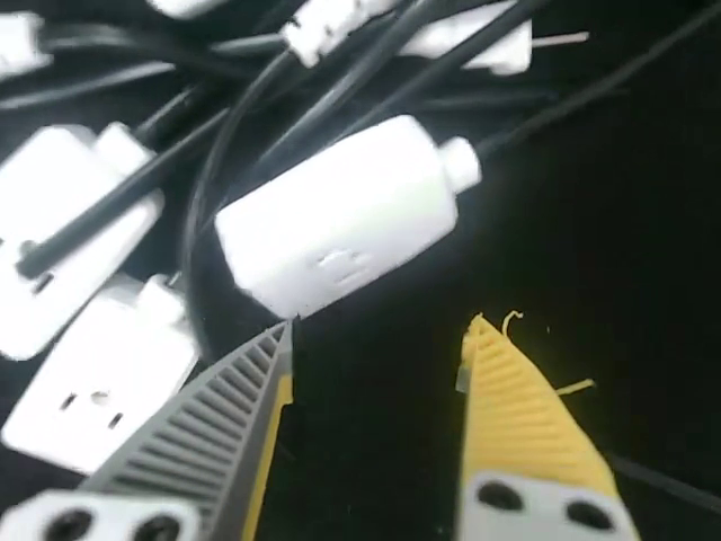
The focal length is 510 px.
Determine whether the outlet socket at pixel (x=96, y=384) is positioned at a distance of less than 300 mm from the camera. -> yes
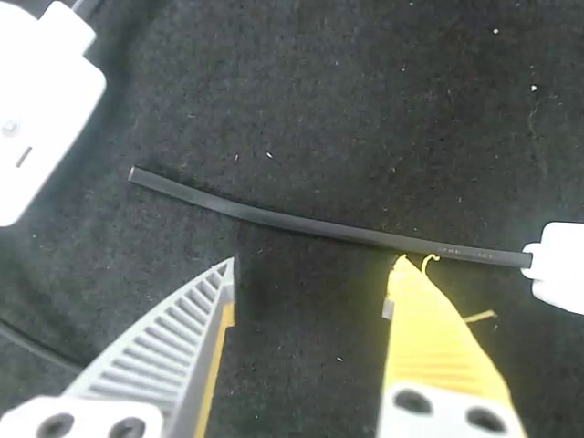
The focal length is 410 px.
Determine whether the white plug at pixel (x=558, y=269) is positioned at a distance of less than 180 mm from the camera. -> yes
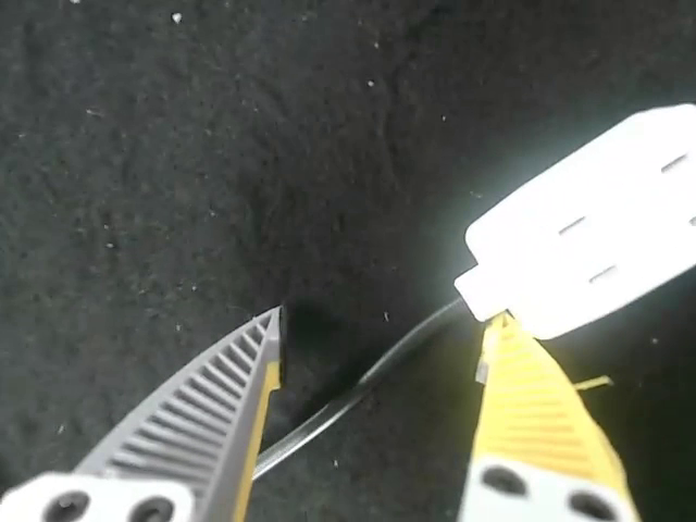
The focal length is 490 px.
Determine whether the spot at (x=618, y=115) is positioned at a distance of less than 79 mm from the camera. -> no
